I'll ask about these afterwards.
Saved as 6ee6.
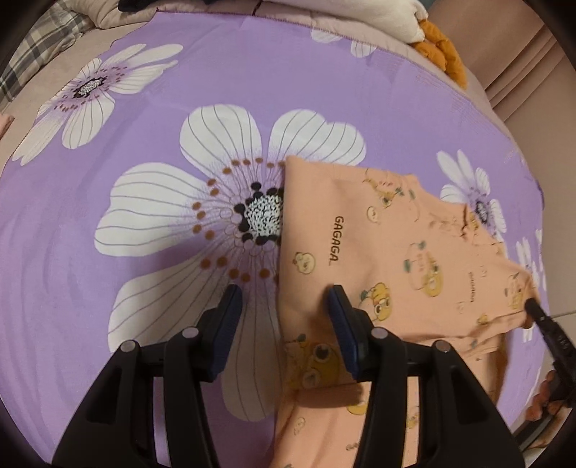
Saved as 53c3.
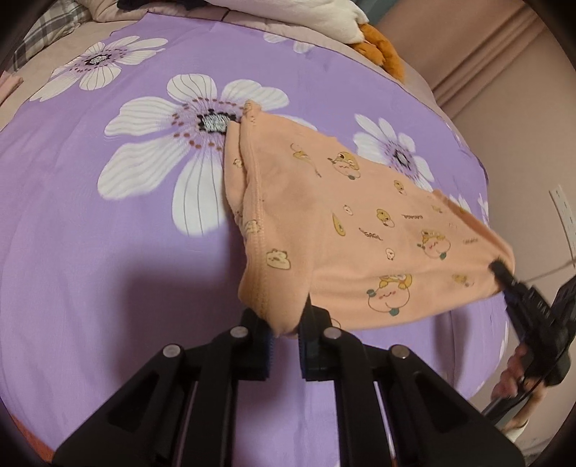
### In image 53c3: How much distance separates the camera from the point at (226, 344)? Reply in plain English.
Approximately 70 millimetres.

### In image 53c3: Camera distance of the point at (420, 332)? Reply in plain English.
It's 208 millimetres away.

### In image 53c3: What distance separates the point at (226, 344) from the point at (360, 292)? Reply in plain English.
Close to 117 millimetres.

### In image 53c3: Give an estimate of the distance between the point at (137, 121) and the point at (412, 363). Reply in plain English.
274 millimetres or so.

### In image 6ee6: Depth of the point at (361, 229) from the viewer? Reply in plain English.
Roughly 147 millimetres from the viewpoint.

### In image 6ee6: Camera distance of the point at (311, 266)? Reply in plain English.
126 millimetres.

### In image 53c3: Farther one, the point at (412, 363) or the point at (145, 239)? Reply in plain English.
The point at (145, 239) is deeper.

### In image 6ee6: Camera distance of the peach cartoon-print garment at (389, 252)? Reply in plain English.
157 millimetres or so.

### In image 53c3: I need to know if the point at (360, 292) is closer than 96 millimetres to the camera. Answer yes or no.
No.

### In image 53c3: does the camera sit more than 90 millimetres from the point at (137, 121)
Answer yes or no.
Yes.

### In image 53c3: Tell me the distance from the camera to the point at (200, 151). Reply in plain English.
Depth: 183 millimetres.

